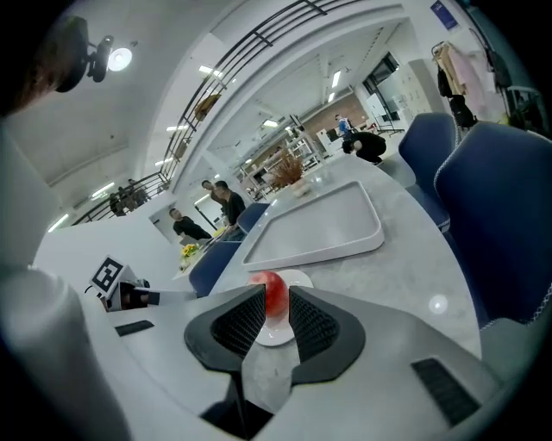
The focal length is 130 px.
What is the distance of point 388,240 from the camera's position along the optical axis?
18.8cm

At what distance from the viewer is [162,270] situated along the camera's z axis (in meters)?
1.911

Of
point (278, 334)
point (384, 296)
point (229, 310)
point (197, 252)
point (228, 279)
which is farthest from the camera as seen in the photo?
point (197, 252)

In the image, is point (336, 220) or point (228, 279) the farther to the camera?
point (228, 279)

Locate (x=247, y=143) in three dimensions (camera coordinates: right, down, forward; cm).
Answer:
(-64.9, -169.9, 248.9)

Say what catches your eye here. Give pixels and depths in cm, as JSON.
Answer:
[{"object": "apple", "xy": [274, 293], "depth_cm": 18.7}, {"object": "tray", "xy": [319, 219], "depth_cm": 36.3}, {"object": "plate", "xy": [302, 280], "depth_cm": 23.8}]

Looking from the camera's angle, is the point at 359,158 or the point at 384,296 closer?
the point at 384,296

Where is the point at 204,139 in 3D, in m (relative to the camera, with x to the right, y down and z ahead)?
(-1.776, -2.058, 2.626)

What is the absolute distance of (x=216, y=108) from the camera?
2061 mm

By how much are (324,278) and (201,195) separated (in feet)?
20.945

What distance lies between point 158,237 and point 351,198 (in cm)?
331.9

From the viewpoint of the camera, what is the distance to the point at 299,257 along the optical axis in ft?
0.866

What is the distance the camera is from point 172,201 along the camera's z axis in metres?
3.959

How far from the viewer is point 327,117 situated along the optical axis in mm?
4444

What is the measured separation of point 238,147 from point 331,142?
12.393 ft

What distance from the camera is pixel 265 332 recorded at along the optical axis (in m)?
0.187

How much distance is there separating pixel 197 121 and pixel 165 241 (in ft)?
10.249

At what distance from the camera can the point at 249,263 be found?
36.2 centimetres
